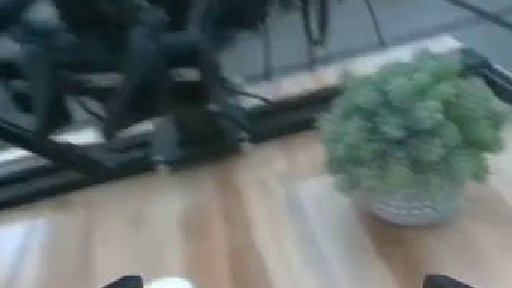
Query: Would nudging the camera rightward bring the spiky green plant at pixel <413, 119> closer to the middle of the view?
Result: yes
Query: If an object sitting exactly at the photo's centre swapped places with the spiky green plant at pixel <413, 119>, which way would that object move, left or right?
Result: right
